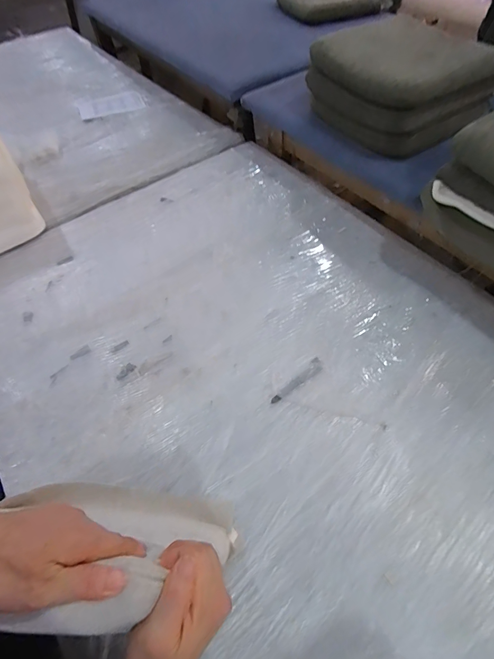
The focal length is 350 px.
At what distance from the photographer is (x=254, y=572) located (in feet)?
1.930

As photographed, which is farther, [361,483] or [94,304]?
[94,304]

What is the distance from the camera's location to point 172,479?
69.3 centimetres

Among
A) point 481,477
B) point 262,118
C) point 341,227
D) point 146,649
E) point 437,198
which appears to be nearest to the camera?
point 146,649

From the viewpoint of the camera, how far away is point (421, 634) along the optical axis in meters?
0.521

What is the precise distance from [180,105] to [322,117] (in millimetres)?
786

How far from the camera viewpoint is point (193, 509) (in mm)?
653

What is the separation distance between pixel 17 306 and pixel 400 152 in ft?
3.887

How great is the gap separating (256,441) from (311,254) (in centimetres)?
58.8

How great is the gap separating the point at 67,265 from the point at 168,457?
0.708m

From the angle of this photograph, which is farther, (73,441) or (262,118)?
(262,118)

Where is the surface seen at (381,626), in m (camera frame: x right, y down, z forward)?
(0.216, 0.480, 0.531)

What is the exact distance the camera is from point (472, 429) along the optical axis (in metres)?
0.710

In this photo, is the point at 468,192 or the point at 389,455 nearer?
the point at 389,455

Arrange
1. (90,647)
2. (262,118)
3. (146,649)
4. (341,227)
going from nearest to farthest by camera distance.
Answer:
1. (146,649)
2. (90,647)
3. (341,227)
4. (262,118)

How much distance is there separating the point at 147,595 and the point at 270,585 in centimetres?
38.1

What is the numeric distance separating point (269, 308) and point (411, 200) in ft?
1.608

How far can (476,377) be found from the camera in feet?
2.531

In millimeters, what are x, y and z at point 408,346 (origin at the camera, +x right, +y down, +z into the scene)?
(384, 43, 828)

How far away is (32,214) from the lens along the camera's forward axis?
1110mm

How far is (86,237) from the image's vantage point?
1.158 metres

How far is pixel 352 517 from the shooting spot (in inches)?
24.99

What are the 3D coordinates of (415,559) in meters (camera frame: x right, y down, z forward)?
(0.295, 0.404, 0.584)
